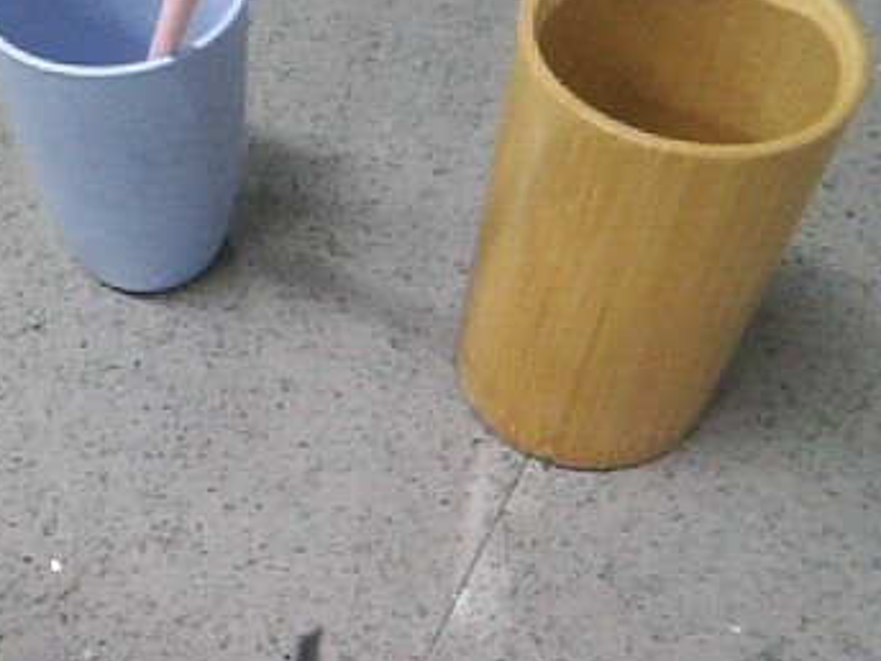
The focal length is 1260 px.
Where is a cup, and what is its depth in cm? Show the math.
Pixel: (129, 139)
Edges: (1, 94), (244, 94)
Size in pixels = 244 - 1 = 243 px
Actual size ≈ 7.0 cm
Depth = focal length · actual size / size in pixels = 1260 · 7.0 / 243 = 36.3 cm
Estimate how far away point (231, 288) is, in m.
0.431
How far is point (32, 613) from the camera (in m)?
0.366
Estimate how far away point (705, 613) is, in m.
0.360
